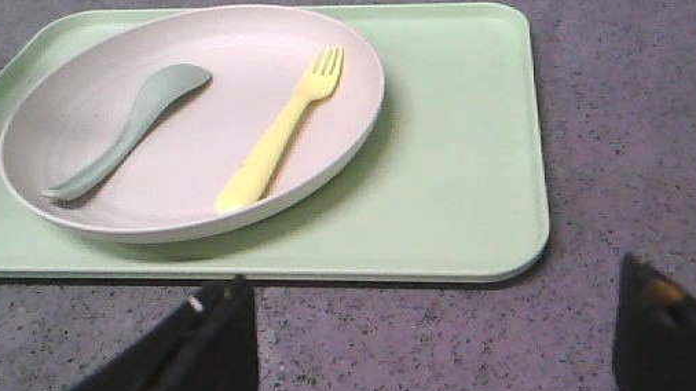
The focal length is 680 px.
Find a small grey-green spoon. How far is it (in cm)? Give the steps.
Location: (169, 81)
Opposite edges: (52, 198), (193, 64)
Size in the image = sqrt((193 - 52)^2 + (198 - 64)^2) = 195 px
Actual size ≈ 12.7 cm
Depth = focal length * actual size / size in the image = 680 * 12.7 / 195 = 44.3 cm
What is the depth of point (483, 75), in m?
0.46
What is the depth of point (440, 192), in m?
0.38
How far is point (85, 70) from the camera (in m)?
0.46
